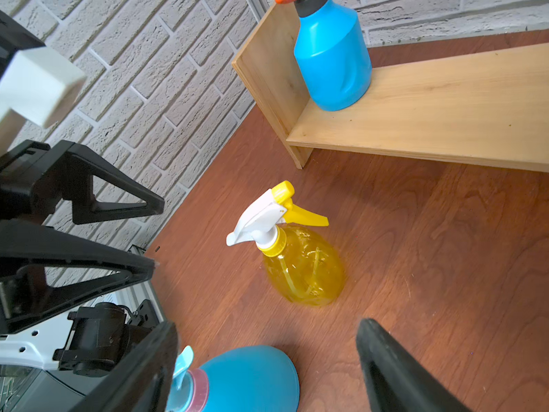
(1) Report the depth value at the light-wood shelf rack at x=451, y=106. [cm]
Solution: 27.8 cm
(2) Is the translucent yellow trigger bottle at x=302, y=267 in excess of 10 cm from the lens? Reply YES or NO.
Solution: YES
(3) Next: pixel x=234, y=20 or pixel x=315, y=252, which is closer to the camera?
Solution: pixel x=315, y=252
